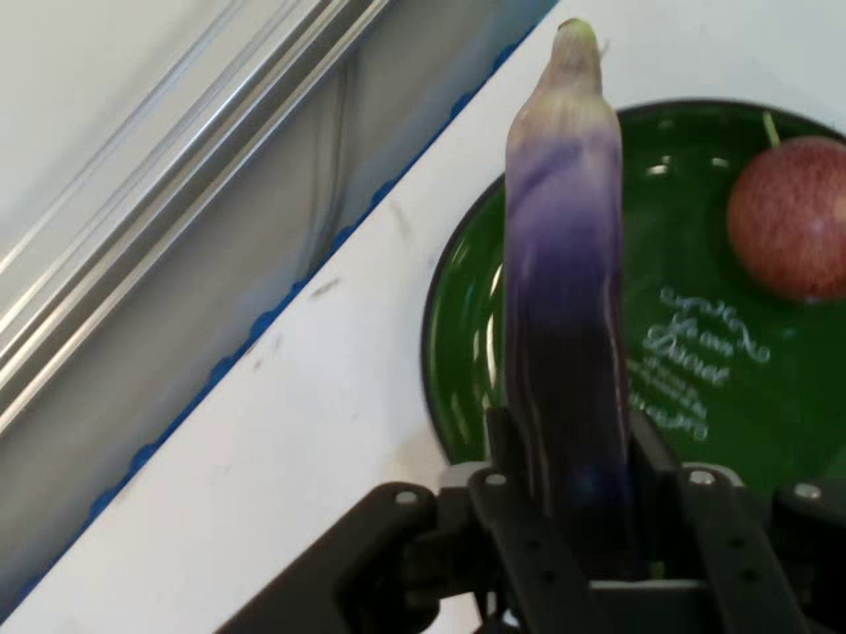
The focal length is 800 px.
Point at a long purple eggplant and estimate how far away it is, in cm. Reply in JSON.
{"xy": [565, 353], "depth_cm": 15.9}
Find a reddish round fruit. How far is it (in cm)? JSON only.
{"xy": [788, 197], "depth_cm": 31.7}
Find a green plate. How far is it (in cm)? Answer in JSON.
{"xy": [735, 370], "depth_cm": 36.2}
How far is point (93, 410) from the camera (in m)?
0.633
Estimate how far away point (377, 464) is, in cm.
40.2
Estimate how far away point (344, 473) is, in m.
0.405
